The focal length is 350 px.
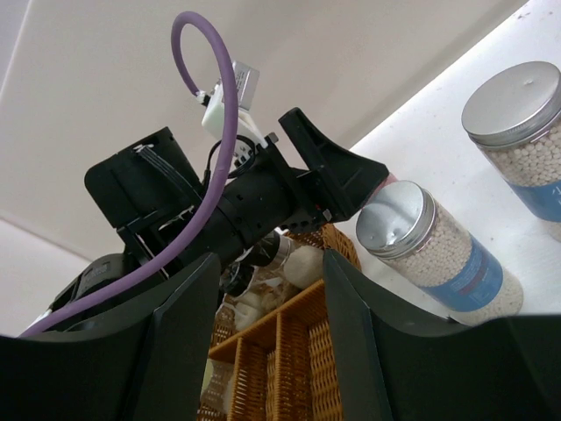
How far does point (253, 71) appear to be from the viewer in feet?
0.957

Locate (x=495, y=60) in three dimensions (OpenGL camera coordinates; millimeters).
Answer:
(290, 207, -463)

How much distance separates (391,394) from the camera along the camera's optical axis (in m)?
0.059

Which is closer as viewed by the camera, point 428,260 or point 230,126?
point 230,126

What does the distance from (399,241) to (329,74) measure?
440mm

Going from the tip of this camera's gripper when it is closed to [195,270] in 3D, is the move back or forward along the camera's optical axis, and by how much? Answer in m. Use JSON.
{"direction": "back", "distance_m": 0.032}

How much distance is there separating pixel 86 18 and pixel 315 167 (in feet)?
1.601

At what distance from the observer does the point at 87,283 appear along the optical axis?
240 millimetres

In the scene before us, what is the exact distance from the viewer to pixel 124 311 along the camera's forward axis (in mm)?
84

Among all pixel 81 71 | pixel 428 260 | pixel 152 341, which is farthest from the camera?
pixel 81 71

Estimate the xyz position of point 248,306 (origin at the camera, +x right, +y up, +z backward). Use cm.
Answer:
(-5.2, -14.3, -53.3)

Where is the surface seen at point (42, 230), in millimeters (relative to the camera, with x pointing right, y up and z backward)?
(-608, -42, -865)

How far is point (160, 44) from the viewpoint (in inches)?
21.65

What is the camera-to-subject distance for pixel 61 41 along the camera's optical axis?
55.1 centimetres

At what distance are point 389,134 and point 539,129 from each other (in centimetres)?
37.7

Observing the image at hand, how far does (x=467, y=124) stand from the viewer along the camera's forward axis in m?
0.232

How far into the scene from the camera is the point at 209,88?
0.595m

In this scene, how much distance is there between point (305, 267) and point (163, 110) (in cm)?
39.9

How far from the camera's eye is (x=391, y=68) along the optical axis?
0.574 metres

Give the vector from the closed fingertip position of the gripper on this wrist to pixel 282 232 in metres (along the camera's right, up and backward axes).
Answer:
(0.006, -0.014, -0.450)

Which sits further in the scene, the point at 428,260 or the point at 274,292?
the point at 274,292

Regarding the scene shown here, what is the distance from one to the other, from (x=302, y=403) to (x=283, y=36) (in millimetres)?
516

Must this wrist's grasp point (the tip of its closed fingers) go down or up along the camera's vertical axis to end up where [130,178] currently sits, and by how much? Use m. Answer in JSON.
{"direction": "up", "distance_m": 0.044}

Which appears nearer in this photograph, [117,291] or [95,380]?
[95,380]

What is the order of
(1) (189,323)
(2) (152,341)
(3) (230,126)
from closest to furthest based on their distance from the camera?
1. (2) (152,341)
2. (1) (189,323)
3. (3) (230,126)

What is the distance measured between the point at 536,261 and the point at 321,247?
0.274 metres

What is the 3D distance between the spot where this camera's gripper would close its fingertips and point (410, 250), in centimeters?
11.5
